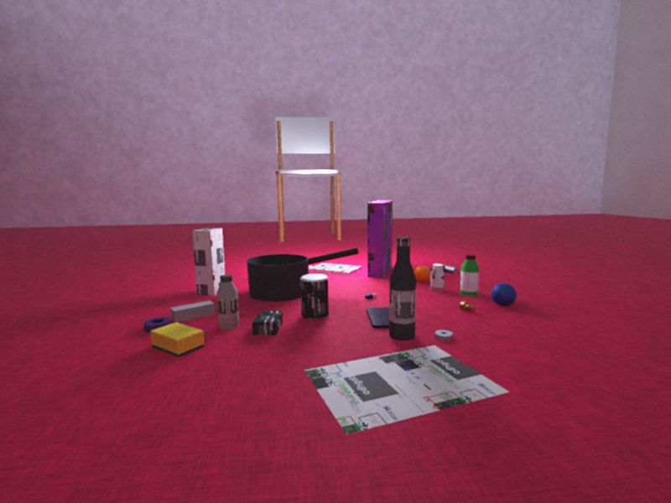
Quick one: depth of the ball at 503,294 in m?
It's 1.072m away.
distance from camera to the bottle at 227,303 in m?
0.942m from the camera.
Depth check: which is nearer the camera, the box at 267,323 or the point at 320,261?
Looks like the box at 267,323.
The point at 384,409 vs the point at 302,121: is the first one nearer the camera? (yes/no)
yes
Which is nearer to us in this shot, the point at 568,342 or the point at 471,382?
The point at 471,382 is in front.
What's the extra depth of the point at 422,271 beyond the point at 23,343 in m?
0.483m more distance.
Next, the distance between the ball at 503,294 and the bottle at 227,303. Measure in m.
Roughly 0.746m.
